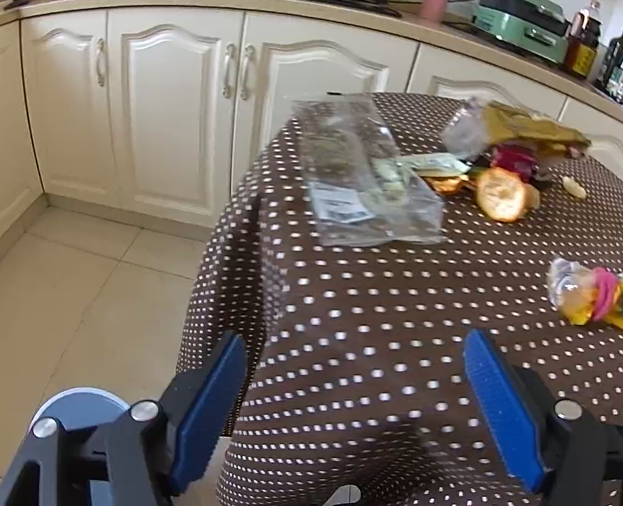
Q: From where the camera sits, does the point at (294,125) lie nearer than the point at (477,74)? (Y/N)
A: Y.
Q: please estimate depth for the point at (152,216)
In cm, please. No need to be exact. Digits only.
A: 120
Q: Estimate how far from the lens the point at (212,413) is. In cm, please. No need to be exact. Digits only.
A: 8
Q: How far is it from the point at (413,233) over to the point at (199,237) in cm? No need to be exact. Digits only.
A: 108
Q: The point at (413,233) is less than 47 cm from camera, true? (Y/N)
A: Y.
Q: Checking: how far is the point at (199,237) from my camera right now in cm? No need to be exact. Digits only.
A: 122
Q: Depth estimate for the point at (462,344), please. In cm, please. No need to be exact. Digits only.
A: 18
